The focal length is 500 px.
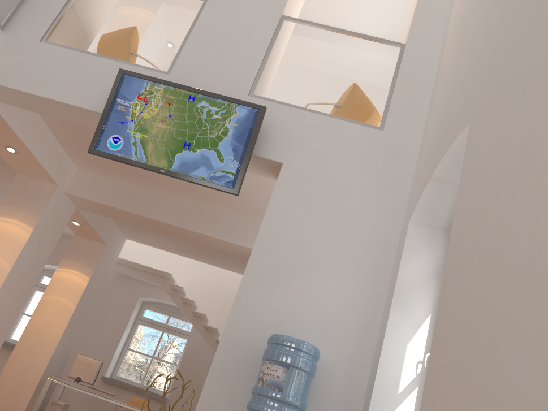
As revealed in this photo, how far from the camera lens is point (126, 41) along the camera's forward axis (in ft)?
16.5

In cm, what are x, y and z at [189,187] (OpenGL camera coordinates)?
(-111, 23, -656)

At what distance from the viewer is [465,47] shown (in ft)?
11.6

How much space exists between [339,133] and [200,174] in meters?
1.31

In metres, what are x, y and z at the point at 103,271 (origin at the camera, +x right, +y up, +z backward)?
(-3.06, -1.18, -9.04)

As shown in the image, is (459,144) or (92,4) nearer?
(459,144)

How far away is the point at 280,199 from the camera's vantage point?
4.26 metres

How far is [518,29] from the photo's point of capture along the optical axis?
2.21 m

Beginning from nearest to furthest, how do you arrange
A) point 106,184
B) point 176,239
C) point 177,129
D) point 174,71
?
point 177,129, point 174,71, point 106,184, point 176,239

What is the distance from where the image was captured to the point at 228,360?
145 inches

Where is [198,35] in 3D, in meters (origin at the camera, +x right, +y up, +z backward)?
(-0.76, 1.72, -5.05)

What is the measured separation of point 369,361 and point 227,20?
357cm

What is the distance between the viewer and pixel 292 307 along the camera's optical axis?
3862mm

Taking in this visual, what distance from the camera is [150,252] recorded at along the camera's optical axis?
10820mm

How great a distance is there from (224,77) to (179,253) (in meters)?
5.22

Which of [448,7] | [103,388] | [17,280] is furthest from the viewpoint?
[103,388]

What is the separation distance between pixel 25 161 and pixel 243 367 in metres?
4.39

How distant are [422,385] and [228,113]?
263 centimetres

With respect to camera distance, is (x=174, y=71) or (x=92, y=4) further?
(x=92, y=4)

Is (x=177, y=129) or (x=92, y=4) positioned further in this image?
(x=92, y=4)

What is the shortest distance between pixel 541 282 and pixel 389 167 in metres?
3.19

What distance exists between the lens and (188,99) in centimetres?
441

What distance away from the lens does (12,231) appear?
6.55m
